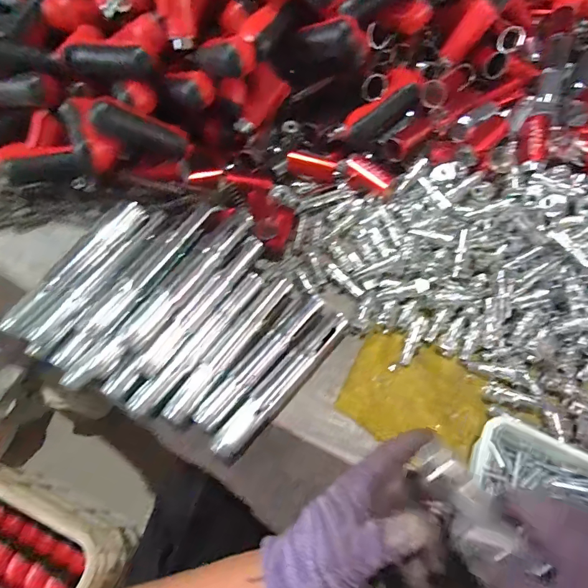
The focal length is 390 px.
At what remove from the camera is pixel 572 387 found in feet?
1.265

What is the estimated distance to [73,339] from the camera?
0.372 metres

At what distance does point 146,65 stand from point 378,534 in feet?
1.661

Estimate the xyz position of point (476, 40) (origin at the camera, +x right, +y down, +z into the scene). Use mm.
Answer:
(230, -320, 488)

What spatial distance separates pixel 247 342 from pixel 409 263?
19.2cm

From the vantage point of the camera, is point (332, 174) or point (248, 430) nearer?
point (248, 430)

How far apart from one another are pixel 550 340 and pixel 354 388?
8.19 inches

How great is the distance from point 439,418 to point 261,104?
41.7 cm

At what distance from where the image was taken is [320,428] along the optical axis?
36.9 centimetres

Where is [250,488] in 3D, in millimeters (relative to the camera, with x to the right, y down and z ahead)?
(-38, 171, 338)

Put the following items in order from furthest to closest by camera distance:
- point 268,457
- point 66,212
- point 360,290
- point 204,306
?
point 66,212 > point 360,290 > point 204,306 > point 268,457

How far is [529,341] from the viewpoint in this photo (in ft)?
1.292

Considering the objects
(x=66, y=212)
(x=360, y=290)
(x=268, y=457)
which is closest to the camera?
(x=268, y=457)

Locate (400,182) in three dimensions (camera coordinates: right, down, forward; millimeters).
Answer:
(130, -136, 473)

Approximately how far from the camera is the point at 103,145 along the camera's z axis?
427 millimetres

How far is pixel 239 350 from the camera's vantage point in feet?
1.272

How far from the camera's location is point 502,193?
446 millimetres

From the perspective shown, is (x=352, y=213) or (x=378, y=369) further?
(x=352, y=213)

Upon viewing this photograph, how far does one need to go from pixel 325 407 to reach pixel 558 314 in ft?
0.848

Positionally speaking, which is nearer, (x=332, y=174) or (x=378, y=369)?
(x=378, y=369)

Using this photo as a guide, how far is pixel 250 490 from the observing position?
337 millimetres

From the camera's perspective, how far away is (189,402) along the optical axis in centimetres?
35.8

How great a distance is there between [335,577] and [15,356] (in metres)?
0.755
